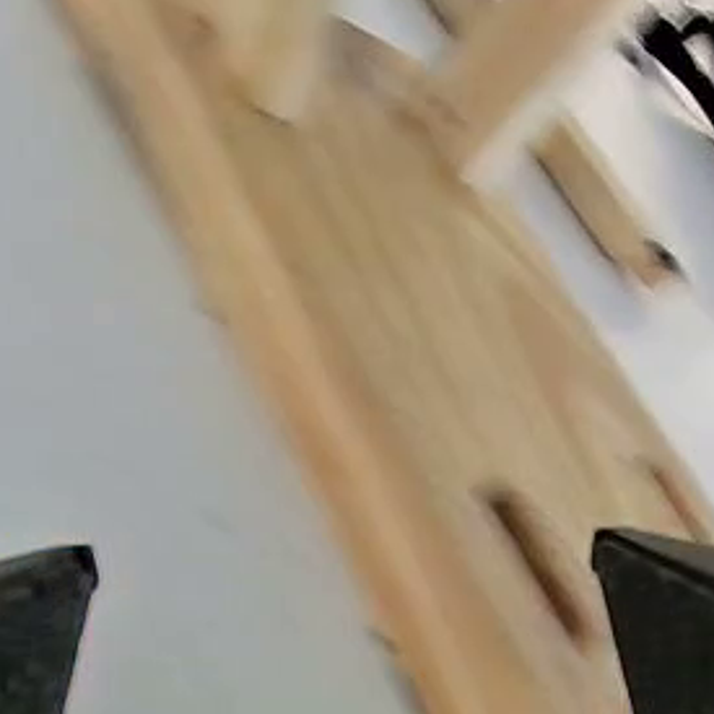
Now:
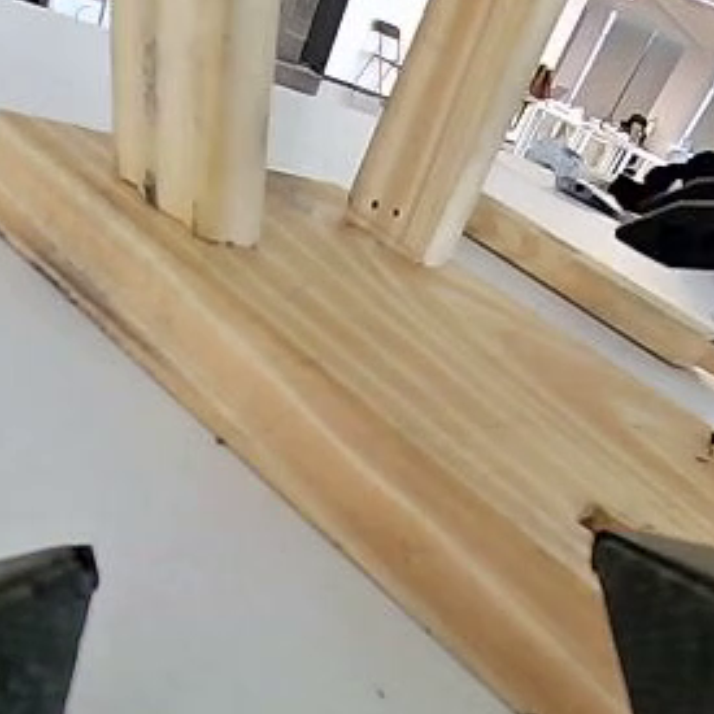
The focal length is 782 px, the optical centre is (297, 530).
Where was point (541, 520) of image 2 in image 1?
[353, 455]
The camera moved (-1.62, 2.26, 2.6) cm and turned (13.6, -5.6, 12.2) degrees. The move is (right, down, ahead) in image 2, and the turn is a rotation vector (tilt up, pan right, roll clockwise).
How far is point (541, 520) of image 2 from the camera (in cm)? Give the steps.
Same point in image 1: (353, 455)
Lens distortion: small
Corrected for the turn = (353, 455) rotated by (-13.6, 5.6, -12.2) degrees = (433, 622)
Disparity in x = 433 - 541 = -108 px
Pixels from centre = 433 - 297 = 136 px
Depth = (focal length * move right - pixels from centre * move ahead) / disparity = (782 * (-1.62) - 136 * 2.6) / (-108) = (-1266.84 - 353.6) / (-108) = -1620.44 / (-108) = 15.0 cm
